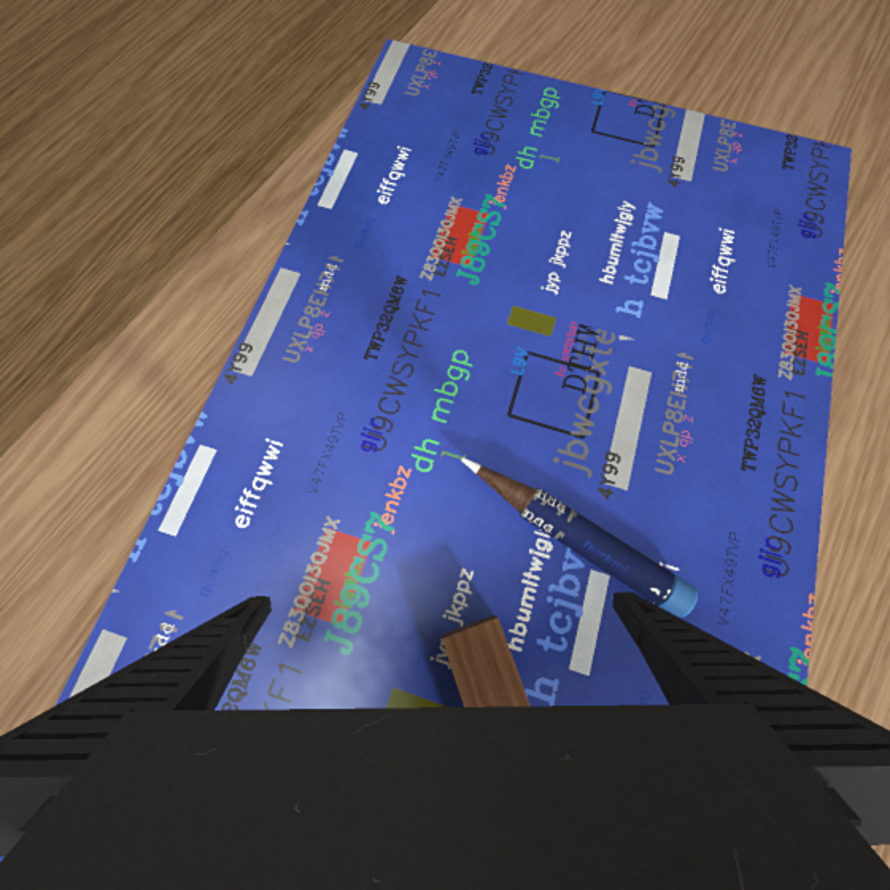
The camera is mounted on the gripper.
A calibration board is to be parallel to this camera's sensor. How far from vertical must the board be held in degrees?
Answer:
73
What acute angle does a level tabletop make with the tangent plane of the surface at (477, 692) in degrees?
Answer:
0
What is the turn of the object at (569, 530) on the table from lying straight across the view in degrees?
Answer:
34
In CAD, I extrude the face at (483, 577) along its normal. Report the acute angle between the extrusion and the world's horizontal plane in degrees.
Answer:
90
